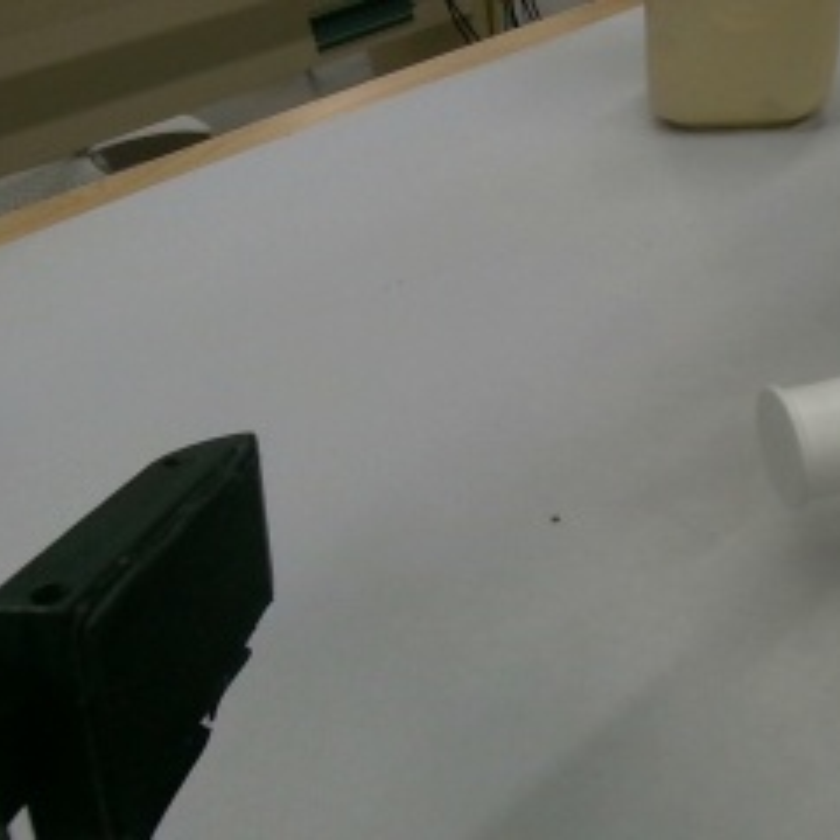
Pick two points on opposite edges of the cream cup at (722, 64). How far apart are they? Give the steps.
Real size ≈ 7.9 cm
Edges: (649, 64), (834, 64)
Size in pixels = 834 - 649 = 185 px
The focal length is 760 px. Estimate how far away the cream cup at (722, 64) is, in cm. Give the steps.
Depth = focal length · real size / size in pixels = 760 · 7.9 / 185 = 32.5 cm
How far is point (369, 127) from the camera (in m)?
0.405
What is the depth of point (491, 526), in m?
0.201
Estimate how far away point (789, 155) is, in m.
0.327
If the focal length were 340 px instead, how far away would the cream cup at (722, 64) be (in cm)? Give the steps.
Depth = focal length · real size / size in pixels = 340 · 7.9 / 185 = 14.5 cm
